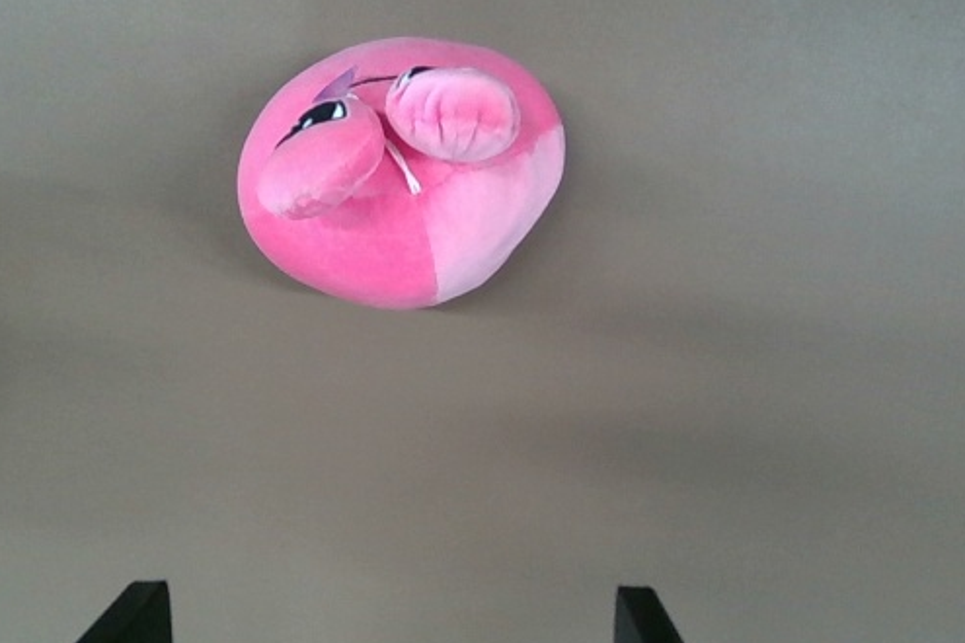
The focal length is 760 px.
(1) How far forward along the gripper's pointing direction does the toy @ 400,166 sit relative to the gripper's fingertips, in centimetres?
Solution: ~18.9 cm
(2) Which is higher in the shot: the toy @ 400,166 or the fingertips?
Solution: the toy @ 400,166
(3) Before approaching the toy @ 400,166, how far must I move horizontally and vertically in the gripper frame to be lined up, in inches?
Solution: 0.4 in to the left and 4.4 in up
